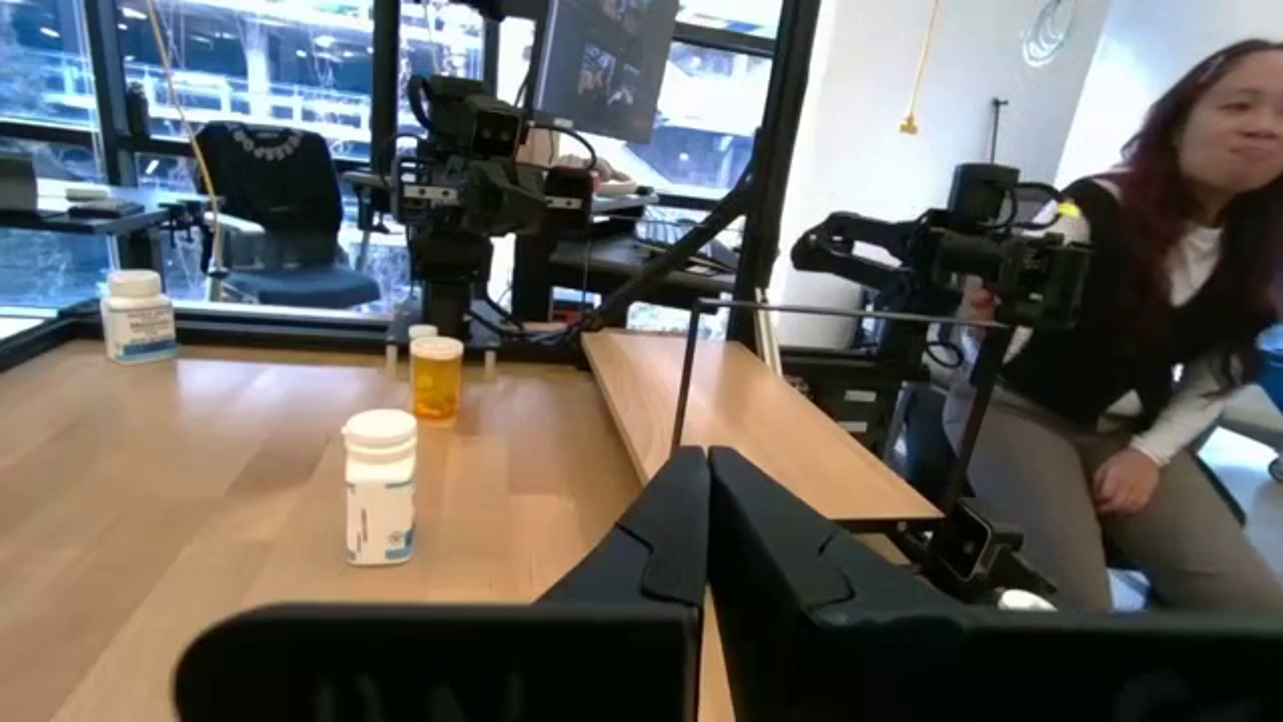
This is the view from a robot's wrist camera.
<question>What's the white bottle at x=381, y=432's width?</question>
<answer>0.036m</answer>
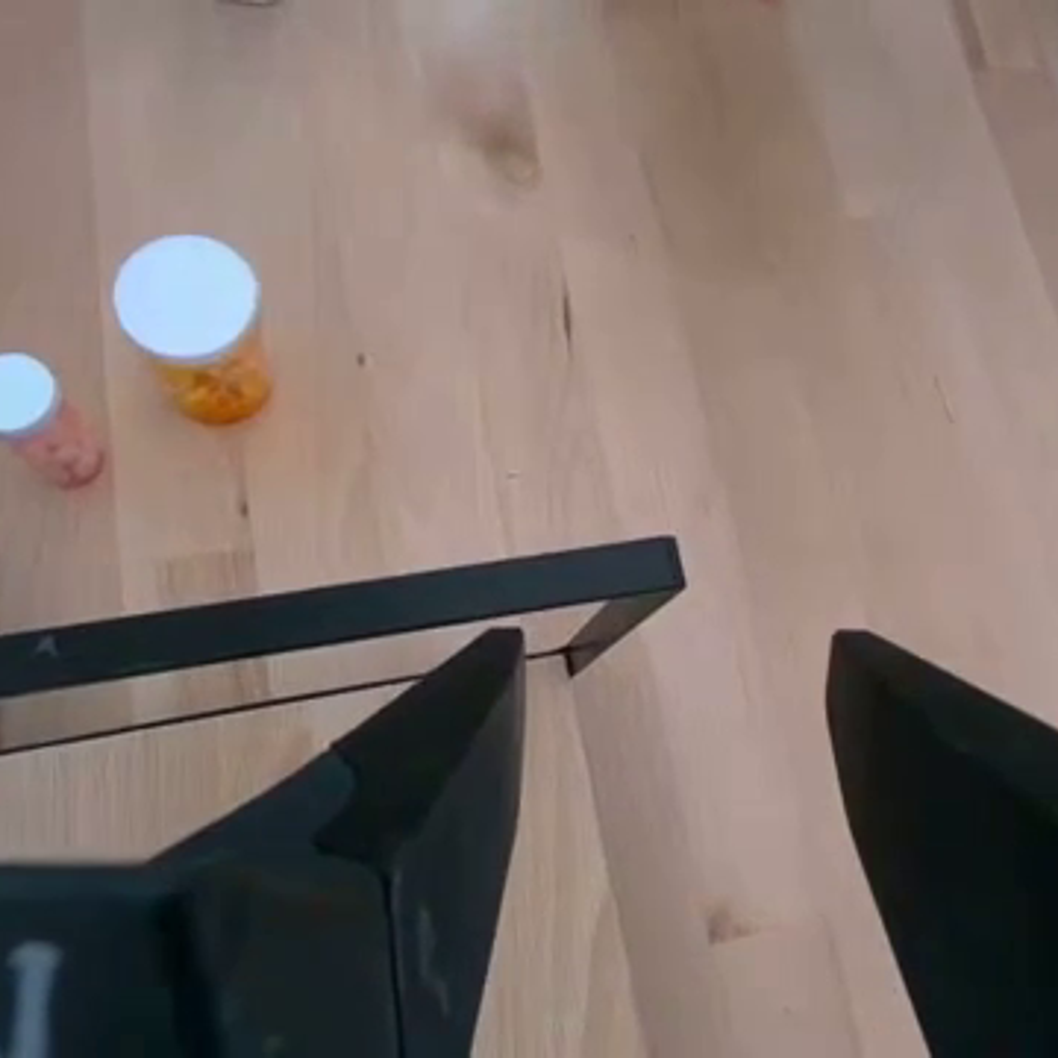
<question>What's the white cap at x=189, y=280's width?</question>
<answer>0.044m</answer>
